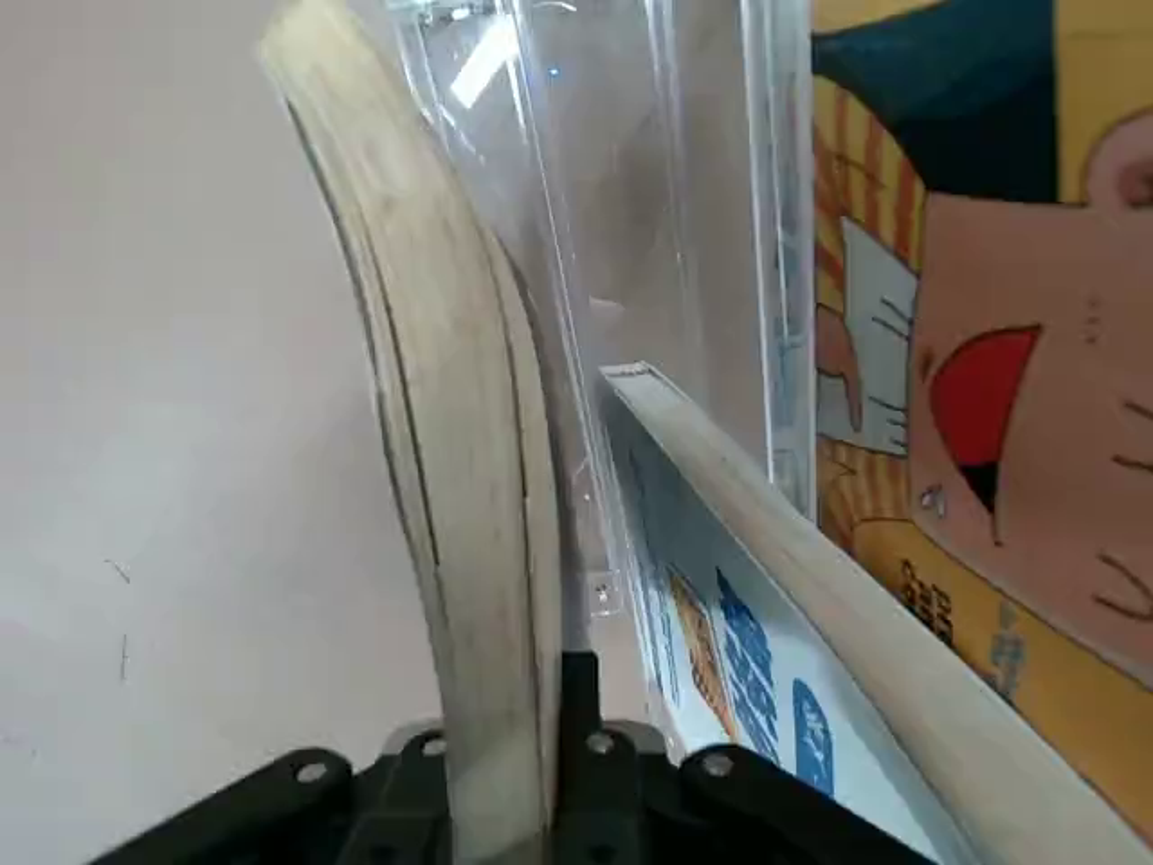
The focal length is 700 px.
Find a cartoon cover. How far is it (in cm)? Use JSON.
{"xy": [971, 361], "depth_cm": 10.7}
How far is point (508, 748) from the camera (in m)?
0.10
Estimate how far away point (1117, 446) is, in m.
0.08
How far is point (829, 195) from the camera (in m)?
0.14
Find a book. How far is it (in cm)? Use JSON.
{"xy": [440, 503], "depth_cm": 9.1}
